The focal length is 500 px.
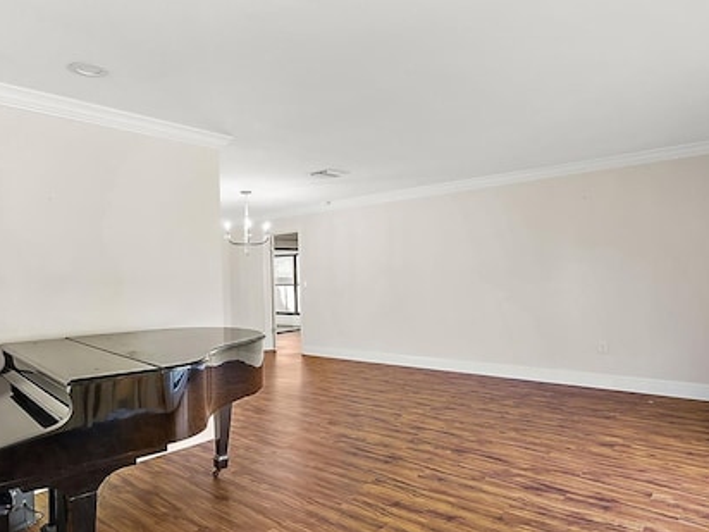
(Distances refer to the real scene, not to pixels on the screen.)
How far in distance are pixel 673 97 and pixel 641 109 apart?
0.26m

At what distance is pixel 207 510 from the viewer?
9.18ft

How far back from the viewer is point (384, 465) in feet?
11.2

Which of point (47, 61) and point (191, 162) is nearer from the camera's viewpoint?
point (47, 61)

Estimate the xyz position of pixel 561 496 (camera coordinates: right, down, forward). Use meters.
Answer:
(1.20, 1.34, 2.90)

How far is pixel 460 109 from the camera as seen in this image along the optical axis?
136 inches

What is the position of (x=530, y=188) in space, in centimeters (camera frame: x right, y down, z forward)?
(208, -92, 588)

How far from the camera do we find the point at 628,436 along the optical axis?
390 cm

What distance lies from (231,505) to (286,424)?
4.92 feet

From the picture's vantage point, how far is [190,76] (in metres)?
2.74

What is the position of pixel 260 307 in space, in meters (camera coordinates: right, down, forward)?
(-1.60, 0.70, 8.39)

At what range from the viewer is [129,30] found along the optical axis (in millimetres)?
2221

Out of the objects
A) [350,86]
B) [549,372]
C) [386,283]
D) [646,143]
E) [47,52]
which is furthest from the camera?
[386,283]

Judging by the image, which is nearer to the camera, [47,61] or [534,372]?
[47,61]

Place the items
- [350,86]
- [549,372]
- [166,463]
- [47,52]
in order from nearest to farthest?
[47,52]
[350,86]
[166,463]
[549,372]

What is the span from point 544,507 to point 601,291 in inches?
127

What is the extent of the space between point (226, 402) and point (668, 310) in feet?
14.8

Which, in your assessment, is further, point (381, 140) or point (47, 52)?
point (381, 140)

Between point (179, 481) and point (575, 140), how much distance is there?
13.8ft

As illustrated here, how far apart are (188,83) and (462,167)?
11.1ft

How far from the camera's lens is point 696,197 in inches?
191

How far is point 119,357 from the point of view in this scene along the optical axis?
232cm

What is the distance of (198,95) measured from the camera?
3029mm
